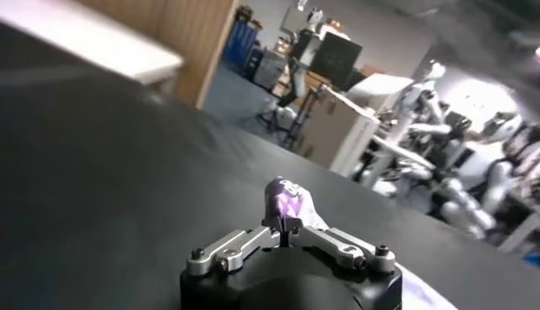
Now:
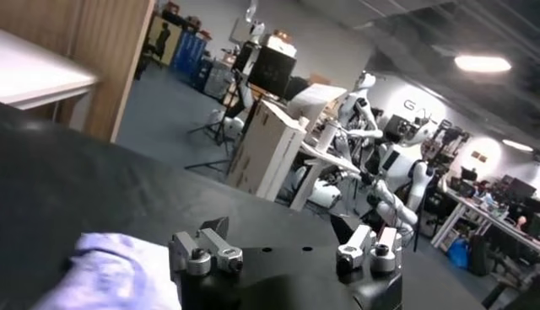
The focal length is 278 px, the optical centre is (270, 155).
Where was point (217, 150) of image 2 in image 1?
[270, 139]
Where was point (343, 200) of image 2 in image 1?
[398, 198]
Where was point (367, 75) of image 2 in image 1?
[435, 65]
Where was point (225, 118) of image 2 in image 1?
[278, 107]
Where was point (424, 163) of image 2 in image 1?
[506, 164]
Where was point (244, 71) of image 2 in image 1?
[301, 59]
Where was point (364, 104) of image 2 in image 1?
[431, 96]
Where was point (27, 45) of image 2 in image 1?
[125, 29]
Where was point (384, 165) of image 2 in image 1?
[455, 163]
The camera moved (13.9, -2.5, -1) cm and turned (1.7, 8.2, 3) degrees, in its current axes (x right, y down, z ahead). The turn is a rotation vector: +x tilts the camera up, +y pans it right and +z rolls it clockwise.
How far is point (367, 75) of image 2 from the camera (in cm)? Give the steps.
In image 1: (435, 65)
Lens distortion: small
With the camera's turn undone = (435, 65) rotated by (-1.7, -8.2, -3) degrees = (380, 73)
Parallax in x = 380 - 367 = 13 px
Pixels from centre = 380 - 270 = 110 px
Depth = (focal length * move right - pixels from centre * move ahead) / parallax = (278 * 13.9 - 110 * (-1)) / 13 = (3864.2 - (-110)) / 13 = 3974.2 / 13 = 305.7 cm
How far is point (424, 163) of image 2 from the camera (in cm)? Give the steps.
In image 1: (506, 164)
Lens distortion: small
With the camera's turn undone = (506, 164) rotated by (-1.7, -8.2, -3) degrees = (445, 161)
Parallax in x = 445 - 424 = 21 px
Pixels from centre = 445 - 270 = 175 px
Depth = (focal length * move right - pixels from centre * move ahead) / parallax = (278 * 13.9 - 175 * (-1)) / 21 = (3864.2 - (-175)) / 21 = 4039.2 / 21 = 192.3 cm
